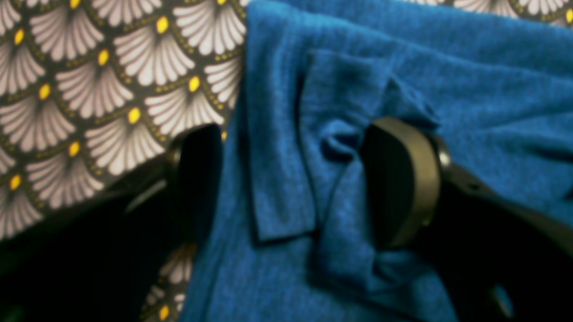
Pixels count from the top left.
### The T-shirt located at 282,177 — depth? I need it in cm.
Around 9.8 cm.

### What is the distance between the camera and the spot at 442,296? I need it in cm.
Around 10.0 cm.

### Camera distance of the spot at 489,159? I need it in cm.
Around 10.6 cm.

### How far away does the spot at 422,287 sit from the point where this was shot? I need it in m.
Around 0.101 m.

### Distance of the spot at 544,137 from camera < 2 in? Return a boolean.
False

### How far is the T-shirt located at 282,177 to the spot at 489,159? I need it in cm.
Around 8.0 cm.

